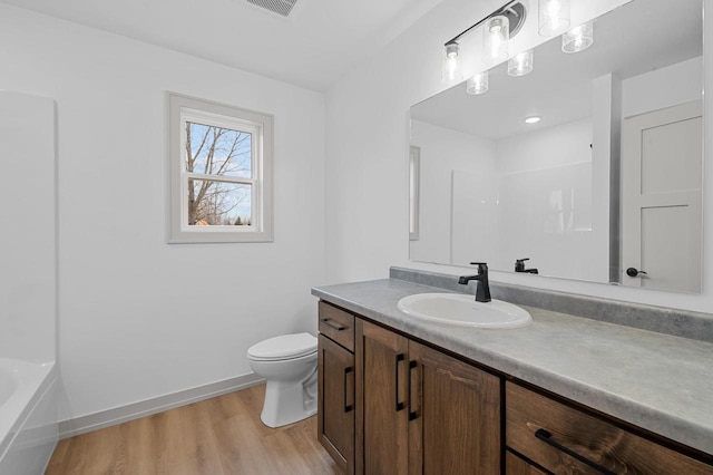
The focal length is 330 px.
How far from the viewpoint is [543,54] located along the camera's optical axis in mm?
1328

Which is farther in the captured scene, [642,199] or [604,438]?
[642,199]

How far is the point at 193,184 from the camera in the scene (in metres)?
2.48

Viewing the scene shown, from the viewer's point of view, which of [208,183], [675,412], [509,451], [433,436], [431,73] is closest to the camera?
[675,412]

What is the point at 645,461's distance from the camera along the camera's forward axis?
59 centimetres

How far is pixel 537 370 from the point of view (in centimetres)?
74

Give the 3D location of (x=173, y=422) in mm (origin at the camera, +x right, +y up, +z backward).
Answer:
(-1186, -1193, -2121)

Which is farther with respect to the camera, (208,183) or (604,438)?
(208,183)

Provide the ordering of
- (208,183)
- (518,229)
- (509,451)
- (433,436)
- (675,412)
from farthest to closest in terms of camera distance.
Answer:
(208,183) > (518,229) > (433,436) > (509,451) > (675,412)

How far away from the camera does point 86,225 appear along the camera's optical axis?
202 cm

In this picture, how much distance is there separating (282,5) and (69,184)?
64.6 inches

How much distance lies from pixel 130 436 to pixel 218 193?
1.69m

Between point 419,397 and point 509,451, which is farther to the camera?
point 419,397

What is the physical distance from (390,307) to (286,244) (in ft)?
5.40

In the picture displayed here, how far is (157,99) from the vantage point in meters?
2.23

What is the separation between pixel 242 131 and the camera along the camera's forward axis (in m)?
2.65

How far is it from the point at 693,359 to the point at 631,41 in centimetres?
100

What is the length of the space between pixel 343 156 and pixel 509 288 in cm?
169

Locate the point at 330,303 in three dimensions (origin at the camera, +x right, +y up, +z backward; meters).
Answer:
(-0.13, -0.32, -1.61)

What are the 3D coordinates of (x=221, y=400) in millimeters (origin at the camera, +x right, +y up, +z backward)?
(-986, -1189, -2389)

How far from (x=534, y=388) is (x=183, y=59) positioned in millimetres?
2760

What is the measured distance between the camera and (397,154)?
207 centimetres

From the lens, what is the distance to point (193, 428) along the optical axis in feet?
6.71
